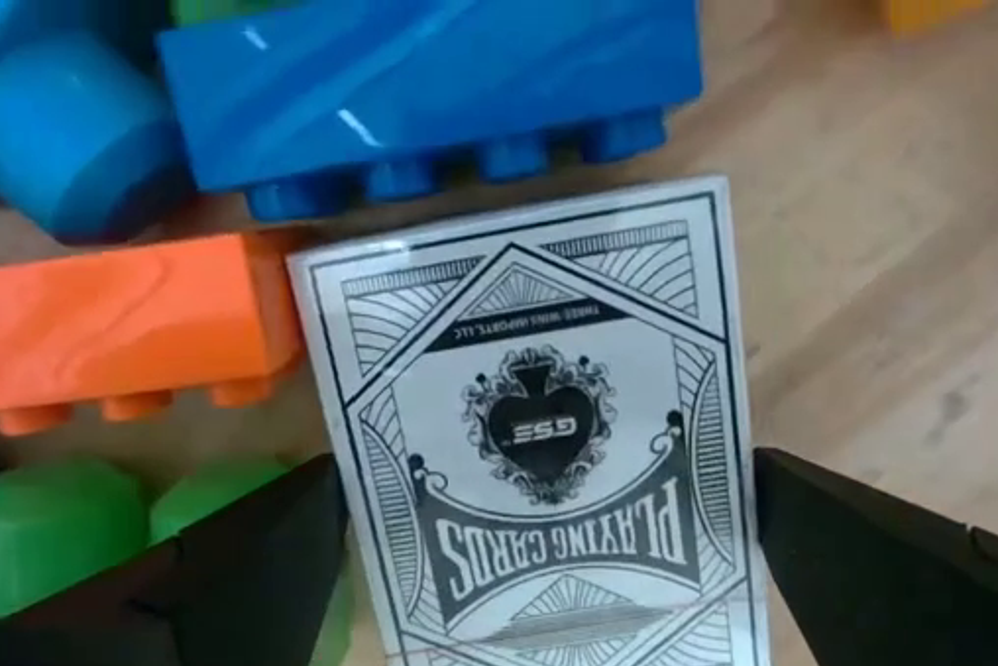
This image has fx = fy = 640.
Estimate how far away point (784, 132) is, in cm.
10.5
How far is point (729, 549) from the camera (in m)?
0.103
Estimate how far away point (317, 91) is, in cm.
7.8
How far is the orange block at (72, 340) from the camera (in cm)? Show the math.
True size ~ 2.0 cm
Edges: (62, 257), (81, 403)
Size in pixels = sqrt((81 - 62)**2 + (403 - 257)**2) = 147 px
Distance from the camera = focal length * true size / size in pixels = 640 * 2.0 / 147 = 8.7 cm
